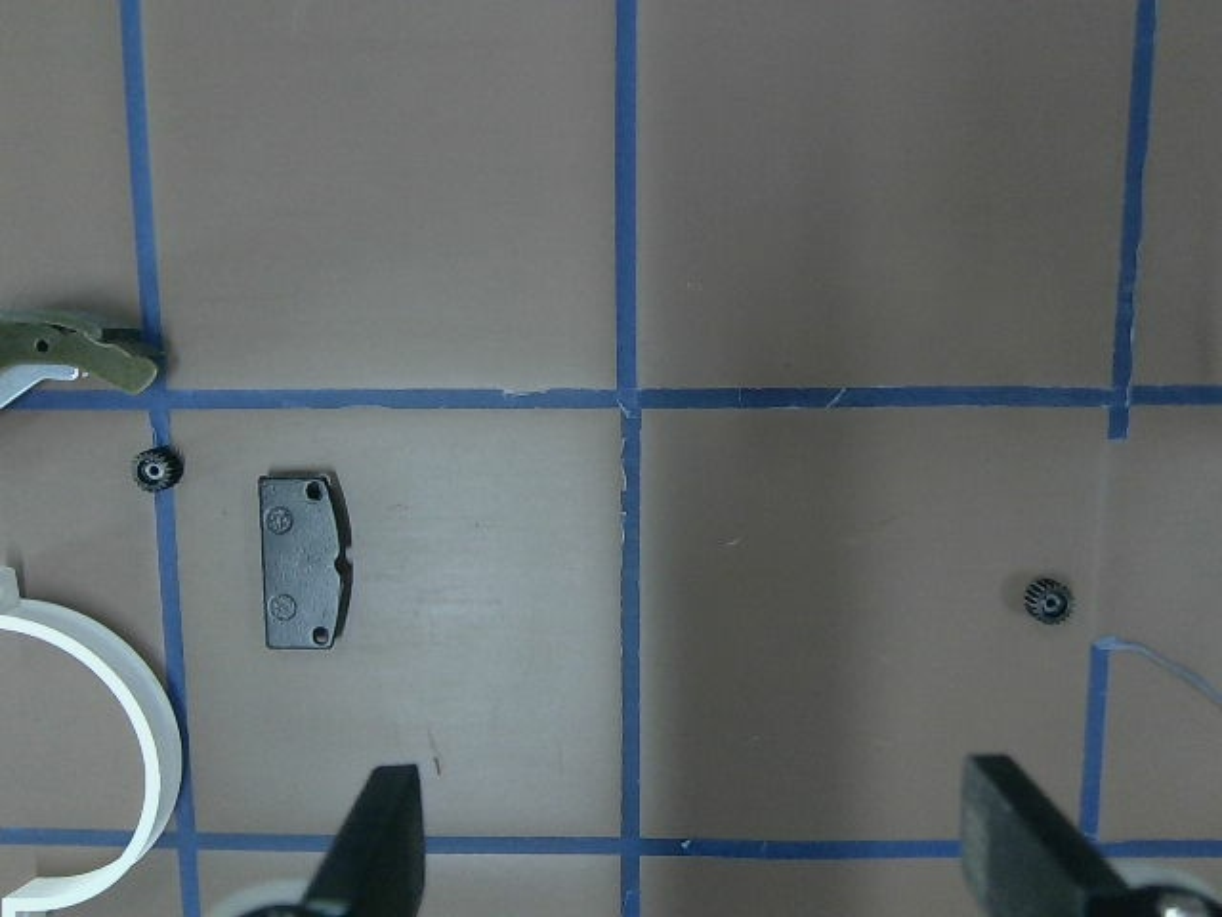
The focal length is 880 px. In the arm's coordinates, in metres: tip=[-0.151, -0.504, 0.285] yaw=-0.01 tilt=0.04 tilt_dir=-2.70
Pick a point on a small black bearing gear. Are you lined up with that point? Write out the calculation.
Small black bearing gear: at (159, 467)
Where the gripper would land: (659, 504)
Error right in the image ≈ -0.250 m
Error up in the image ≈ 0.022 m
Image right, in the arm's axes = (cos(yaw), sin(yaw)) = (cos(-0.01), sin(-0.01)) = (1.000, -0.010)
Image up, in the arm's axes = (-sin(yaw), cos(yaw)) = (0.010, 1.000)
Move = error right × image right + error up × image up = -0.250 × (1.000, -0.010) + 0.022 × (0.010, 1.000) = (-0.250, 0.024) m
Target = tip + move = (-0.151, -0.504) + (-0.250, 0.024) = (-0.401, -0.480) m
Distance to move = √((-0.250)² + 0.024²) = 0.251 m
Lined up (within 0.02 m)? 0.251 ≥ 0.02, so no
